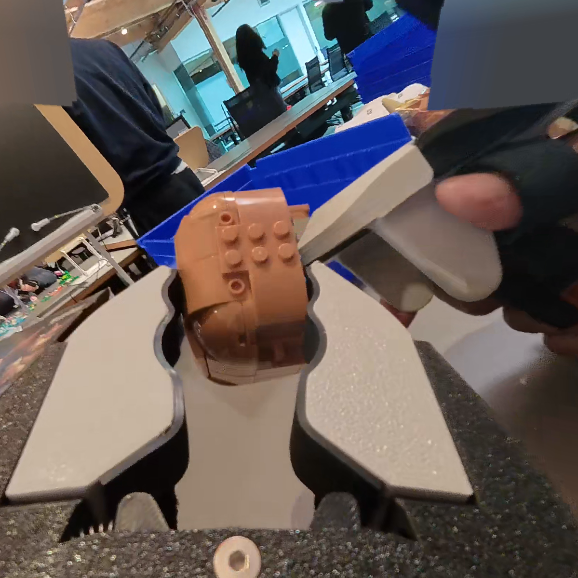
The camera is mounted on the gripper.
the brown brick model at x=242, y=286 depth from viewpoint (cm) = 11.3
the surface at x=364, y=180 z-depth (cm) = 14.2
farther from lens, the surface at x=449, y=491 or the surface at x=515, y=388 = surface at x=515, y=388
